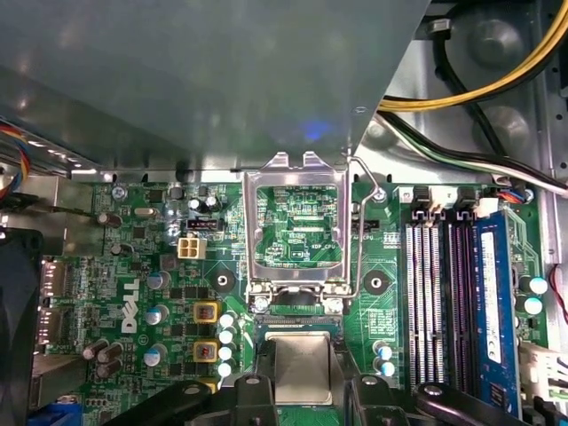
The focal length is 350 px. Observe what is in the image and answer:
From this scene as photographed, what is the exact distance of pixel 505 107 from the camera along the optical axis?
0.189m

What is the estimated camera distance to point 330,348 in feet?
0.499

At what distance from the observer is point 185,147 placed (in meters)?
0.153

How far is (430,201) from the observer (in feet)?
0.516

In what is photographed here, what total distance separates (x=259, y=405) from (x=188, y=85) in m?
0.089

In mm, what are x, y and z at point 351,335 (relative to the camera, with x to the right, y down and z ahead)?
(32, 57, 168)

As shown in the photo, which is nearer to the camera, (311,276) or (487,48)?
(311,276)

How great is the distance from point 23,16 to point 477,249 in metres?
0.176

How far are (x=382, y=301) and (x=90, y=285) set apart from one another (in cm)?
14.6

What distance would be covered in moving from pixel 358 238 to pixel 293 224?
3.3 cm

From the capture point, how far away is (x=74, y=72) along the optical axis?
0.304 feet

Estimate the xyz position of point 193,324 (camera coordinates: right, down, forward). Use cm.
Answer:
(-4.5, 5.2, 17.1)

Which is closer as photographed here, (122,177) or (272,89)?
(272,89)

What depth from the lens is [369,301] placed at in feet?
0.557

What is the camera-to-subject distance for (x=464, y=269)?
0.163m

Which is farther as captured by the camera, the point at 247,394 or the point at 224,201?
the point at 224,201

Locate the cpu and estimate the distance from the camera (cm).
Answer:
(303,367), 15.7 cm

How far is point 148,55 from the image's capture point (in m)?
0.085
